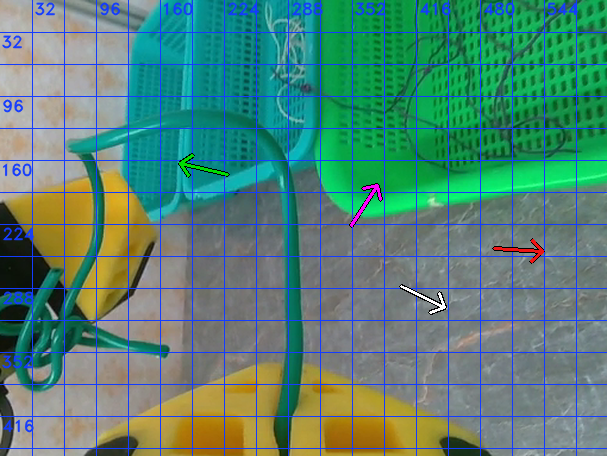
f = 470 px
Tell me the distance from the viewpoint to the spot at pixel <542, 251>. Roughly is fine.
33 centimeters.
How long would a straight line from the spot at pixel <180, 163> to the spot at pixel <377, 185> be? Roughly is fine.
30 centimeters.
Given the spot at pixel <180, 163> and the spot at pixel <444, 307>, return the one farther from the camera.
The spot at pixel <180, 163>.
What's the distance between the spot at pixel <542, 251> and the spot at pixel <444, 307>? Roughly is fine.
9 centimeters.
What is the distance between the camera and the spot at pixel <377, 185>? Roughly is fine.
37 centimeters.
